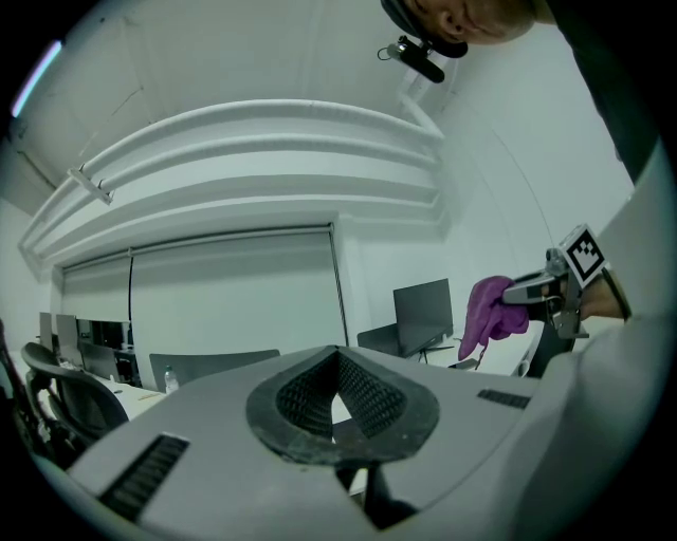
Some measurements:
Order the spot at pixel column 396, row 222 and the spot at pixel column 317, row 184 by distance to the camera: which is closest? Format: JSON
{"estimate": "spot at pixel column 317, row 184"}
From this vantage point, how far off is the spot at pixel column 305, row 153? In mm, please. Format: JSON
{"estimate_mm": 983}
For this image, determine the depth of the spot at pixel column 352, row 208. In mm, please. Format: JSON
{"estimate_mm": 1107}
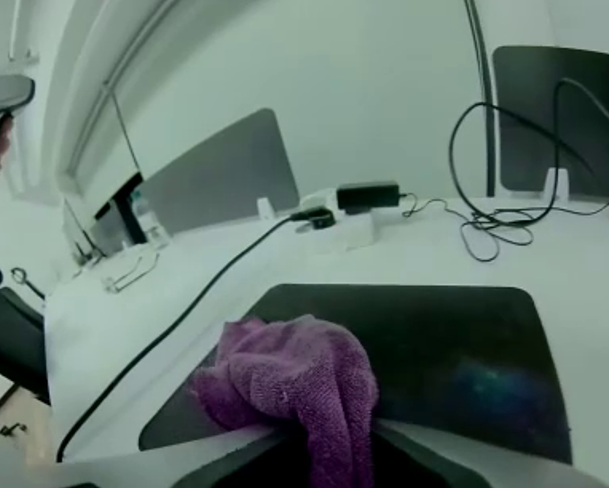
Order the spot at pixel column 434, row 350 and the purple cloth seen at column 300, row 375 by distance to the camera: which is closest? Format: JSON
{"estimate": "purple cloth seen at column 300, row 375"}
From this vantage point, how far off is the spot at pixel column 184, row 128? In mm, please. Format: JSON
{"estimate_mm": 1052}
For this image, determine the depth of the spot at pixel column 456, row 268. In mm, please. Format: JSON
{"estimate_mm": 208}
